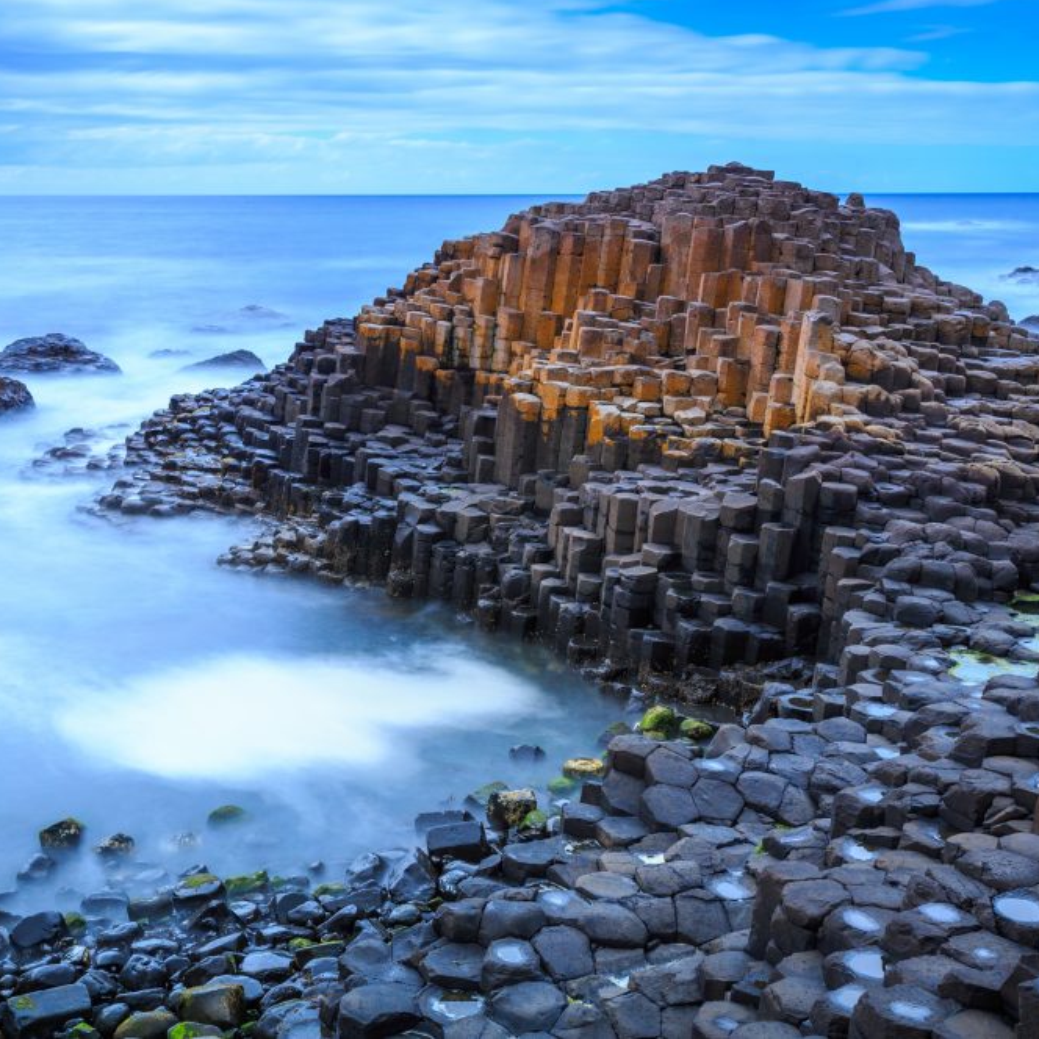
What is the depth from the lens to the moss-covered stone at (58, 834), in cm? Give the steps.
Edges: (38, 834), (84, 834)
Real size across the view ≈ 34.8 cm
Apparent size = 84 - 38 = 46 px
Focal length ≈ 1280 px
Distance from the camera = focal length * real size / apparent size = 1280 * 34.8 / 46 = 968.3 cm
